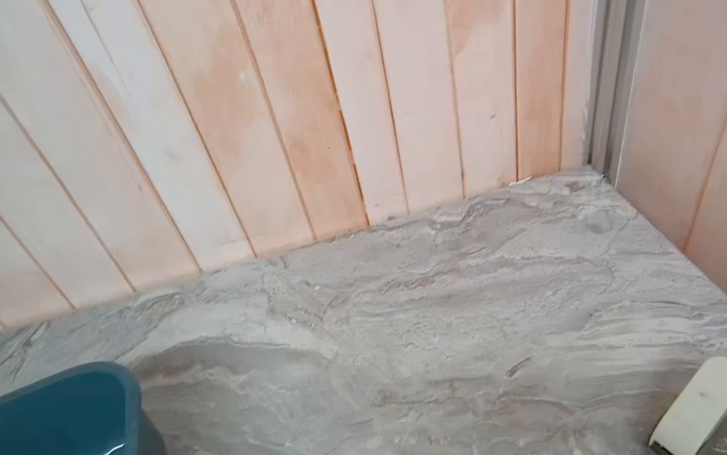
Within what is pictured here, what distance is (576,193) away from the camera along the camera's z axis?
1.499ft

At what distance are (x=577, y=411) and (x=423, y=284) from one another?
0.17 meters

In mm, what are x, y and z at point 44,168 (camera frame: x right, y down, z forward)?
(-286, -47, 459)

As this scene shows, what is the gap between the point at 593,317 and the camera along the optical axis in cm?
32.9

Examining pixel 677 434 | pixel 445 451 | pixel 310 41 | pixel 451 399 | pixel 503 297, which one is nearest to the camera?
pixel 677 434

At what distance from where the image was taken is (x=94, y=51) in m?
0.42

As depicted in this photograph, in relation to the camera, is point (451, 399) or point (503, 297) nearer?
point (451, 399)

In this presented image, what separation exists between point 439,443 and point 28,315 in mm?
474

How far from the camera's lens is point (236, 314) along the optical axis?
1.446 ft

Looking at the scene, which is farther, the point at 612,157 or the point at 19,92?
the point at 612,157

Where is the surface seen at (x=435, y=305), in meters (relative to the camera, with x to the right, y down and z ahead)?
(0.065, 0.064, 0.381)

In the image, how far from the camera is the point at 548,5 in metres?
0.43

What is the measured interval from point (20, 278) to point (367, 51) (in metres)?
0.41

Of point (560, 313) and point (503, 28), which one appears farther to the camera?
point (503, 28)

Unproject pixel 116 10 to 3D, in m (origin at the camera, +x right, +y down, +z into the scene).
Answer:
(-0.191, -0.159, 0.402)

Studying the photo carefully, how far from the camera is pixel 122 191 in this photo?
0.47 m

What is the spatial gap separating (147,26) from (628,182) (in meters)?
0.49

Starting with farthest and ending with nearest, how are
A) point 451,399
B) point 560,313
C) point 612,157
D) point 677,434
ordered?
1. point 612,157
2. point 560,313
3. point 451,399
4. point 677,434

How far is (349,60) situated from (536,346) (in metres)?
0.29

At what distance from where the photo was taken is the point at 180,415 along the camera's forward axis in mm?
367

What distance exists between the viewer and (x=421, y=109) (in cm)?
46.1

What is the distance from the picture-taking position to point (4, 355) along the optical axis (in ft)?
1.61

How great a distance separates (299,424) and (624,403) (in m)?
0.23
